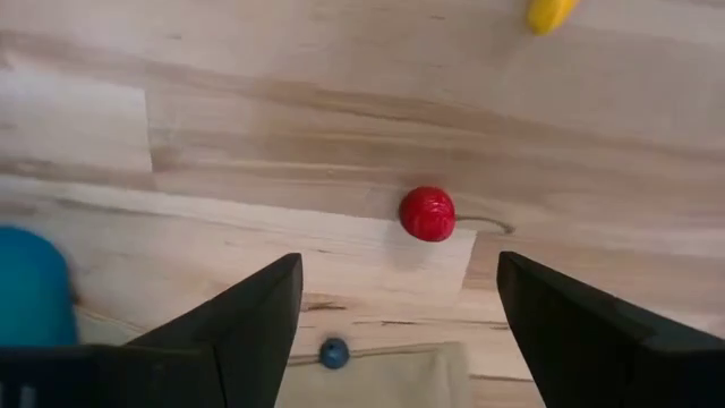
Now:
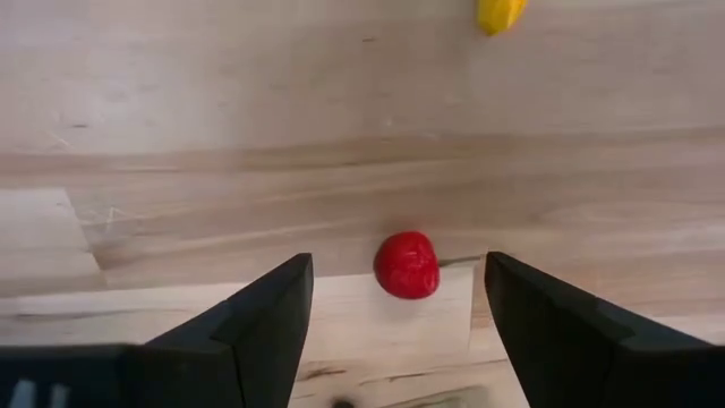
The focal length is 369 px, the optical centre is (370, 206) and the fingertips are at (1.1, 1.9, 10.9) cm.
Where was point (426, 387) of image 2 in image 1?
[411, 335]
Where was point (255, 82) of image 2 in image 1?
[338, 32]
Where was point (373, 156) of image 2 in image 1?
[417, 116]
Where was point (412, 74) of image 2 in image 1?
[465, 53]
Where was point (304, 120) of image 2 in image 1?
[368, 73]
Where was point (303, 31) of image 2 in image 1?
out of view
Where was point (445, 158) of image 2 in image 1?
[475, 129]
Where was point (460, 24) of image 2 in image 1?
[512, 19]
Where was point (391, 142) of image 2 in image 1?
[434, 107]
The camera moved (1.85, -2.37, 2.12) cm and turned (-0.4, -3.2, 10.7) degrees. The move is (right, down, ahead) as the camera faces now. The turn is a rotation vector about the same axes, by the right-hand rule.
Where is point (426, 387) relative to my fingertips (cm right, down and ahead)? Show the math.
Match in image 1: (411, 335)
Lens distortion: small
With the camera's turn undone = (411, 335) rotated by (0.4, 3.2, -10.7) degrees = (455, 322)
Shift in y = 322 - 387 = -65 px
Pixels from centre = 322 - 206 = 116 px
Depth = (focal length * move down - pixels from centre * move ahead) / shift = (369 * (-2.37) - 116 * 2.12) / (-65) = (-874.53 - 245.92) / (-65) = -1120.45 / (-65) = 17.2 cm
Right of the camera = (x - centre x) * depth / focal length = (426 - 370) * 17.2 / 369 = 2.6 cm
Down from the camera = (y - centre y) * depth / focal length = (387 - 206) * 17.2 / 369 = 8.4 cm
Offset = (right, down, depth) - fingertips = (2.6, 8.4, 17.2) - (1.1, 1.9, 10.9) = (1.5, 6.5, 6.3) cm
If I closed now, would that point be between the fingertips? no
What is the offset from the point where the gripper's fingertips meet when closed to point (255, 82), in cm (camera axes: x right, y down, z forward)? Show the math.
Match in image 1: (338, 32)
Lens distortion: small
With the camera's turn undone = (338, 32) rotated by (0.4, 3.2, -10.7) degrees = (327, 37)
Shift in x = 327 - 255 = 72 px
Pixels from centre = 327 - 370 = -43 px
Depth = (focal length * move right - pixels from centre * move ahead) / shift = (369 * 1.85 - (-43) * 2.12) / 72 = (682.65 - (-91.16)) / 72 = 773.81 / 72 = 10.7 cm
Right of the camera = (x - centre x) * depth / focal length = (255 - 370) * 10.7 / 369 = -3.3 cm
Down from the camera = (y - centre y) * depth / focal length = (82 - 206) * 10.7 / 369 = -3.6 cm
Offset = (right, down, depth) - fingertips = (-3.3, -3.6, 10.7) - (1.1, 1.9, 10.9) = (-4.4, -5.5, -0.2) cm
If I closed now, would that point be between the fingertips? no
